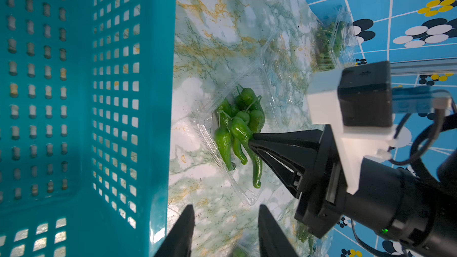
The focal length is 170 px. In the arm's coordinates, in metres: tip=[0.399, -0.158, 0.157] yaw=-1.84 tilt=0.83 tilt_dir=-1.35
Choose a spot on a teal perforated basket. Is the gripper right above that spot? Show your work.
Teal perforated basket: pixel (74, 38)
Going straight down, the gripper lands at: (137, 154)
Gap right in the image ≈ -0.047 m
Gap up in the image ≈ 0.110 m
Image right, in the arm's axes = (cos(yaw), sin(yaw)) = (cos(-1.84), sin(-1.84)) = (-0.266, -0.964)
Image up, in the arm's axes = (-sin(yaw), cos(yaw)) = (0.964, -0.266)
Move = gap right × image right + gap up × image up = -0.047 × (-0.266, -0.964) + 0.110 × (0.964, -0.266) = (0.119, 0.016) m
Goal = tip + move = (0.399, -0.158) + (0.119, 0.016) = (0.518, -0.142) m
Length of the move = √(0.119² + 0.016²) = 0.120 m
Lined up (within 0.02 m)? 0.120 ≥ 0.02, so no
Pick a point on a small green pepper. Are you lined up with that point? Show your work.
Small green pepper: pixel (242, 114)
Going straight down, the gripper lands at: (137, 154)
Gap right in the image ≈ 0.137 m
Gap up in the image ≈ 0.038 m
Image right, in the arm's axes = (cos(yaw), sin(yaw)) = (cos(-1.84), sin(-1.84)) = (-0.266, -0.964)
Image up, in the arm's axes = (-sin(yaw), cos(yaw)) = (0.964, -0.266)
Move = gap right × image right + gap up × image up = 0.137 × (-0.266, -0.964) + 0.038 × (0.964, -0.266) = (0.000, -0.142) m
Goal = tip + move = (0.399, -0.158) + (0.000, -0.142) = (0.399, -0.300) m
Length of the move = √(0.000² + (-0.142)²) = 0.142 m
Lined up (within 0.02 m)? 0.142 ≥ 0.02, so no
